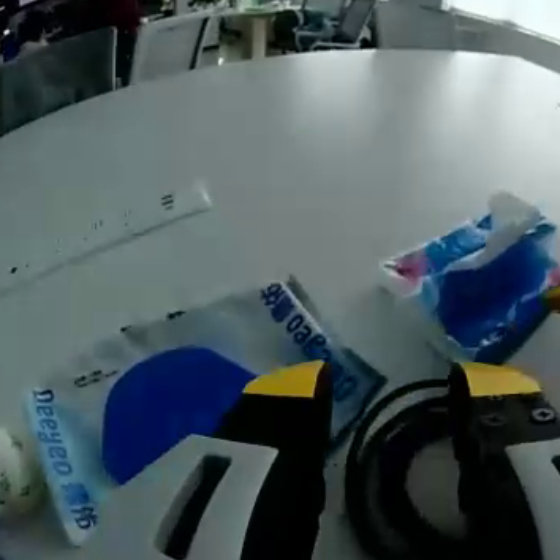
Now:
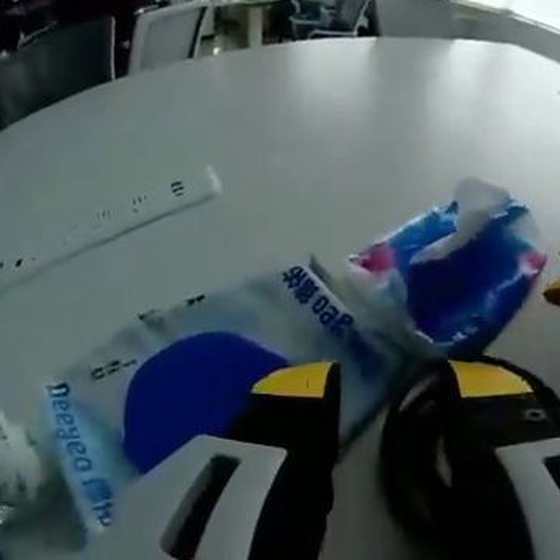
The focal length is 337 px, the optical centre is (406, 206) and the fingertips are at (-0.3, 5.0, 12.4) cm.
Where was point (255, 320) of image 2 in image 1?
[232, 336]
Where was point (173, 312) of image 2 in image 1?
[153, 326]
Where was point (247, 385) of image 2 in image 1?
[226, 395]
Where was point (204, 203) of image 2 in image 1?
[194, 216]
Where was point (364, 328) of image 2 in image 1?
[339, 347]
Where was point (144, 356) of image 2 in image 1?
[125, 367]
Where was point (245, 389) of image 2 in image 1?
[223, 401]
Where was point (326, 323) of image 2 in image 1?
[300, 342]
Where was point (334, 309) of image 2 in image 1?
[308, 328]
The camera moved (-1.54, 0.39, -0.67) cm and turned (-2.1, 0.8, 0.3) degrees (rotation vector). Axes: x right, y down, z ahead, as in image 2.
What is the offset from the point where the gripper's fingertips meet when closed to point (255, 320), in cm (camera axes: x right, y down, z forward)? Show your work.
Same point in image 1: (232, 336)
Lens distortion: too large to triangulate
Depth ≈ 18.3 cm
Right of the camera ≈ -9.2 cm
Down from the camera ≈ 7.0 cm
Offset = (right, down, depth) - fingertips = (-9.2, 7.0, 18.3) - (-0.3, 5.0, 12.4) = (-8.9, 2.0, 5.9) cm
Between the fingers? no
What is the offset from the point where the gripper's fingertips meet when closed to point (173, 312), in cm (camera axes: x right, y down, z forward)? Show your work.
Same point in image 1: (153, 326)
Lens distortion: too large to triangulate
Depth ≈ 16.5 cm
Right of the camera ≈ -14.5 cm
Down from the camera ≈ 6.6 cm
Offset = (right, down, depth) - fingertips = (-14.5, 6.6, 16.5) - (-0.3, 5.0, 12.4) = (-14.2, 1.6, 4.1) cm
Between the fingers? no
